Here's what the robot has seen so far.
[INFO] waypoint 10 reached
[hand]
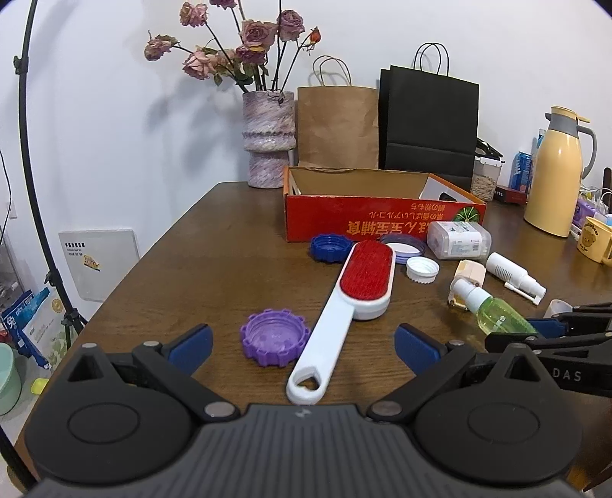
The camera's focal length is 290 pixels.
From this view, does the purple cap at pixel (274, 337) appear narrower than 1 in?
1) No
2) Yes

1)

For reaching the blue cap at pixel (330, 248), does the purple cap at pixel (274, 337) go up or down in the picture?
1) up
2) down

1)

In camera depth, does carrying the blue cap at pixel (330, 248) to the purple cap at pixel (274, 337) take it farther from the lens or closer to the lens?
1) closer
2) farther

1)

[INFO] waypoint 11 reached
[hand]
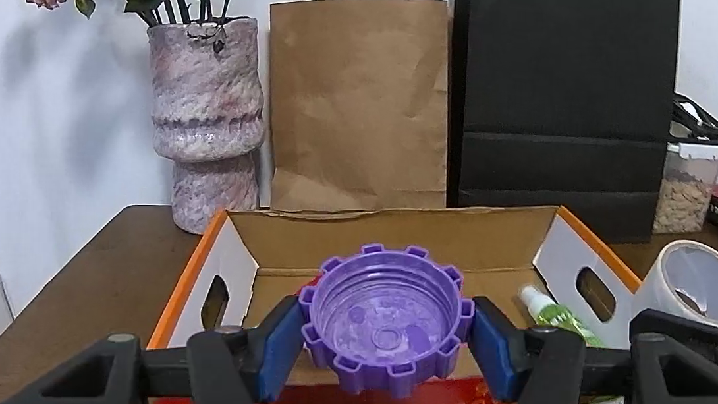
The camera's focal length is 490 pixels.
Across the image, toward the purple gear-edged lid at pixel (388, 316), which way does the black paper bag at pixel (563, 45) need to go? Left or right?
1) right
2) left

2)

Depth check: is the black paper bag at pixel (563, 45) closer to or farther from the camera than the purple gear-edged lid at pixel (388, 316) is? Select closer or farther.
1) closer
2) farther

2)

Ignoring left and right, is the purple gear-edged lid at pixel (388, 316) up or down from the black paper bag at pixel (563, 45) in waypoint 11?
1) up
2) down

2)

